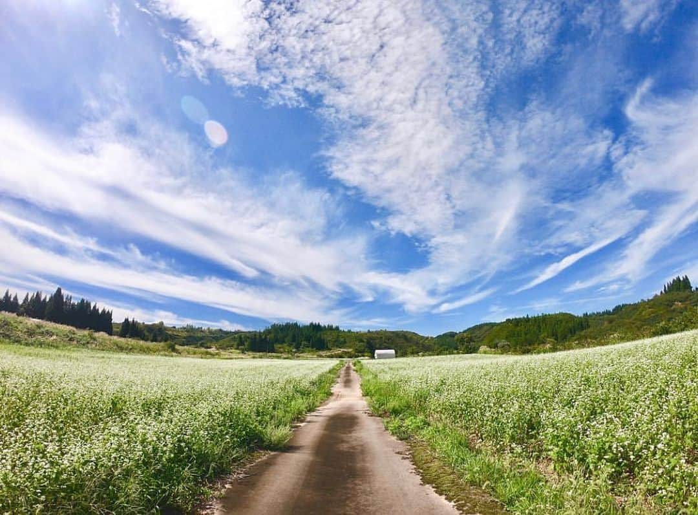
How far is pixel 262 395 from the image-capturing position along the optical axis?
19.3 metres

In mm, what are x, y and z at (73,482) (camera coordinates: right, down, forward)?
(-4436, 3614, 5914)

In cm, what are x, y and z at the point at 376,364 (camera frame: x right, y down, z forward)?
(581, 2263, 7775)

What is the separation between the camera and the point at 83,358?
50250 mm

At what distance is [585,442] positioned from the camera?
7.56 meters

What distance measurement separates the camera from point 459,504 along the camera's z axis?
7.84 m

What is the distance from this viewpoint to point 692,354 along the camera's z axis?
46.3 ft

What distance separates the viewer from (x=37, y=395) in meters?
12.8

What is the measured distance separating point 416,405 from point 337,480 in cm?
1091

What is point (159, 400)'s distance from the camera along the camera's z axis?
44.7ft

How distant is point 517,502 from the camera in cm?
736

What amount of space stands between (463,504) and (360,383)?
37784 millimetres

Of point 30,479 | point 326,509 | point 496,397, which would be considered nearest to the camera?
point 30,479

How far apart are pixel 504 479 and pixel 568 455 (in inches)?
59.9

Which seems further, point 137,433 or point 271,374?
point 271,374

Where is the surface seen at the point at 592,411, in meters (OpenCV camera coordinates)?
(6.63, 4.18, 10.01)

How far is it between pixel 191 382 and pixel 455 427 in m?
15.7

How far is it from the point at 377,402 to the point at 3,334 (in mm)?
74264

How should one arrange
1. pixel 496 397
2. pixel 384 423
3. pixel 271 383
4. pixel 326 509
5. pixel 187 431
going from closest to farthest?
pixel 326 509
pixel 187 431
pixel 496 397
pixel 384 423
pixel 271 383

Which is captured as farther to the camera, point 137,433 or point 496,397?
point 496,397

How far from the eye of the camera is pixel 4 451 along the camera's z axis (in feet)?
20.7

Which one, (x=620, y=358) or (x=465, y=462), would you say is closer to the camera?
(x=465, y=462)

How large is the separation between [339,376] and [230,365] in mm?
21451
